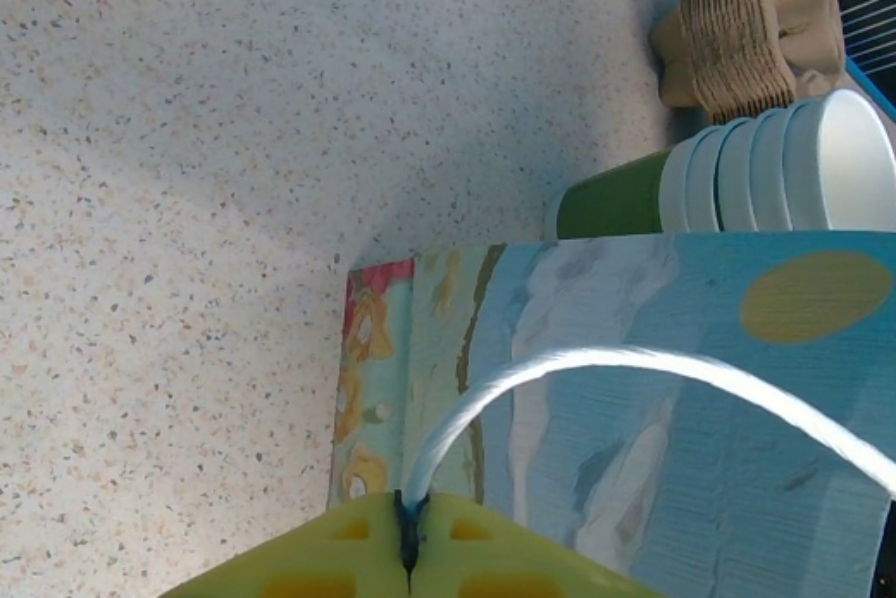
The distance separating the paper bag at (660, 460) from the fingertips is 0.098 meters.
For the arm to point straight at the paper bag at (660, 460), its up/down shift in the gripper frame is 0.042 meters down.
